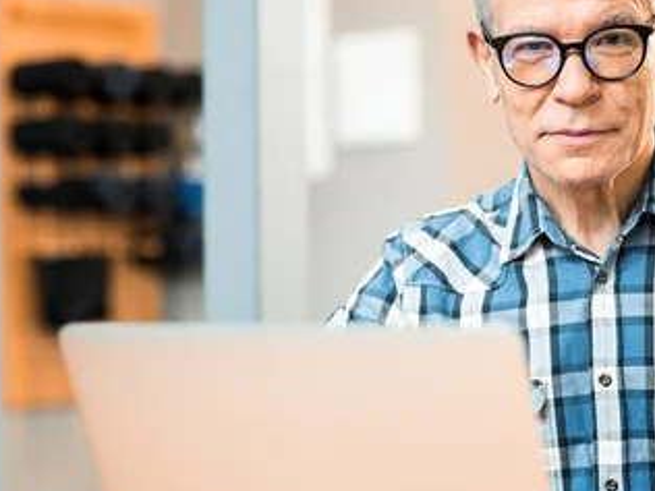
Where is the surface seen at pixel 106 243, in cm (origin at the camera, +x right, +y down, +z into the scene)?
(-86, -1, 622)

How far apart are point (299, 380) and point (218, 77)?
1188 mm

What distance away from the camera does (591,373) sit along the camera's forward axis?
1.97 meters

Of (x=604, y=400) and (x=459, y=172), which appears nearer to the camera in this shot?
(x=604, y=400)

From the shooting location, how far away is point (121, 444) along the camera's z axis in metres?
1.33

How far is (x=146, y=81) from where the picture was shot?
608 cm

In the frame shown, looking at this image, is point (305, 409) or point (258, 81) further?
point (258, 81)

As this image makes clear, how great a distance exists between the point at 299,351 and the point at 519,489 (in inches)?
7.8

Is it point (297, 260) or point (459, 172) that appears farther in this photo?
point (459, 172)

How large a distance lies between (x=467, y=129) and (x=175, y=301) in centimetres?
138

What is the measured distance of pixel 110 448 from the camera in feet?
4.39

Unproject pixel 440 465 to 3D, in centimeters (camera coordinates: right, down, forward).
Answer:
(8, 16, 117)

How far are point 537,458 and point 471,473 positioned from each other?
5cm

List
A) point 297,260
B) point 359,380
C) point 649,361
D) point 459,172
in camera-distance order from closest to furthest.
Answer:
point 359,380, point 649,361, point 297,260, point 459,172

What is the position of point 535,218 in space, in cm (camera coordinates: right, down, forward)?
(27, -4, 206)

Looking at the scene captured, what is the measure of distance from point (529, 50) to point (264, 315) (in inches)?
26.9

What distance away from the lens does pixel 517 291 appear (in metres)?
2.04

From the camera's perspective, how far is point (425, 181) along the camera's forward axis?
622 centimetres

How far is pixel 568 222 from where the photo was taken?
2.05 m

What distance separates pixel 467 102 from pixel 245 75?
13.1ft

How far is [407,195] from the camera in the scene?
626 cm

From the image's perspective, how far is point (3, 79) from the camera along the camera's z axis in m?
5.84

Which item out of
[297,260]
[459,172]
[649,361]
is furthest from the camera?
[459,172]
